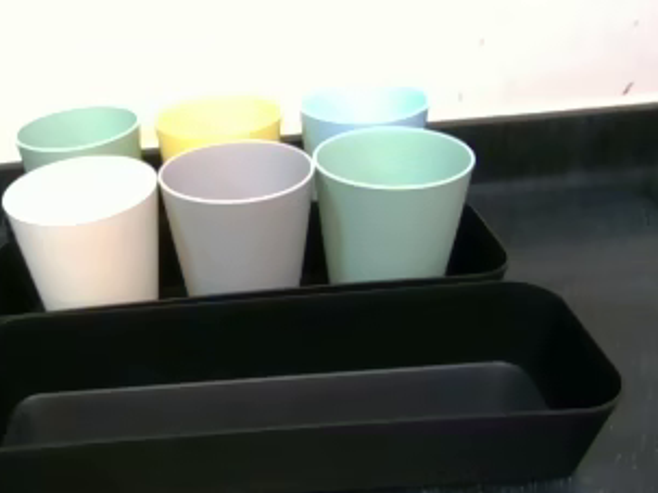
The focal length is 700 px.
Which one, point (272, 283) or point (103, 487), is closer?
point (103, 487)

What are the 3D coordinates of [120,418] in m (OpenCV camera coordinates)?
(-0.099, 0.081, 0.318)

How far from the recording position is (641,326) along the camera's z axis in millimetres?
396

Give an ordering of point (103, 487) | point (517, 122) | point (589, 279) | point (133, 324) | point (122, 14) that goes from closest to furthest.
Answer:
1. point (103, 487)
2. point (133, 324)
3. point (589, 279)
4. point (122, 14)
5. point (517, 122)

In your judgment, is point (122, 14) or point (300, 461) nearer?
point (300, 461)

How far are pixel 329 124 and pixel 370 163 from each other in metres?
0.035

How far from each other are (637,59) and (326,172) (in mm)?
333

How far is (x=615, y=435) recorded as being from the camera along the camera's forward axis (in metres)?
0.323

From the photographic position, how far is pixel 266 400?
0.332 meters

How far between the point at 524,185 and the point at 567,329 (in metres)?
0.243

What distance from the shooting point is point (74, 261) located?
31.8 centimetres

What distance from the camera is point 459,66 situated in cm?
55.4

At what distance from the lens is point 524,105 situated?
57.8cm

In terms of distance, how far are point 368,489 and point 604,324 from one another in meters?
0.177

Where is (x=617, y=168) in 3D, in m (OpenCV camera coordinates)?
(0.212, -0.057, 0.581)

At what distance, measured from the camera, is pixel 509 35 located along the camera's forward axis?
55.1 centimetres

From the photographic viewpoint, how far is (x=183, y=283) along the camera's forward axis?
1.280 ft

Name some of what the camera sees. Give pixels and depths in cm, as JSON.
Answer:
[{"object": "tray", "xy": [474, 250], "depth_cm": 39.5}]
